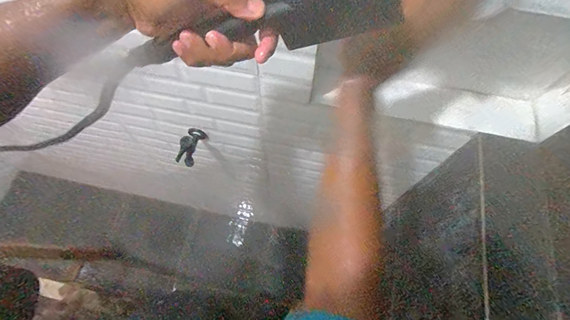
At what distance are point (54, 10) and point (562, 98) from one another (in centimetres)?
68.2

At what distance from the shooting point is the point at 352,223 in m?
0.661

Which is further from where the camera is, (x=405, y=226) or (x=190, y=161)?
(x=190, y=161)

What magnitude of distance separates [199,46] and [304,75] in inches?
9.96

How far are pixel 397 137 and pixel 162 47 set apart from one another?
468 mm

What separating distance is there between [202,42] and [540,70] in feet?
1.771

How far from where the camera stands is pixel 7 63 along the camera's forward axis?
0.251 meters

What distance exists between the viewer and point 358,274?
604mm

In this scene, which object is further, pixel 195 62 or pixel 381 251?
pixel 381 251

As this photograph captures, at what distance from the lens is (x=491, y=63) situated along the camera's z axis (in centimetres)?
50.6

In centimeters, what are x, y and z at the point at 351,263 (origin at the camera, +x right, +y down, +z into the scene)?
(13.4, 20.9, 62.2)

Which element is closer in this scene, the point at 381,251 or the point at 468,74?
the point at 468,74

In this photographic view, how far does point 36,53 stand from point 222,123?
1.453 feet

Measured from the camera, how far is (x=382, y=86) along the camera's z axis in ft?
1.824

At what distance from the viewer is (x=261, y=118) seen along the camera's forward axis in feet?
2.088

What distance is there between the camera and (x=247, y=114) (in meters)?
0.639

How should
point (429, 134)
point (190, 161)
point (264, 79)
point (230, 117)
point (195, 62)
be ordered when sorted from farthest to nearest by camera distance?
point (190, 161), point (230, 117), point (429, 134), point (264, 79), point (195, 62)

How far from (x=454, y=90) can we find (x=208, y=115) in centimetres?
49.0

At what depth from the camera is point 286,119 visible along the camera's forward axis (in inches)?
25.05

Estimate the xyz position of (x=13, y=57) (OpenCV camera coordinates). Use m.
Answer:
(-0.221, -0.084, 0.251)

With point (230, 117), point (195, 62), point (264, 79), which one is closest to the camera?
point (195, 62)

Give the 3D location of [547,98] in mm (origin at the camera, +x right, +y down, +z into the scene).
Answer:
(444, -104, 519)

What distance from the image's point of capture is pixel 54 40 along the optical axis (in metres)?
0.256
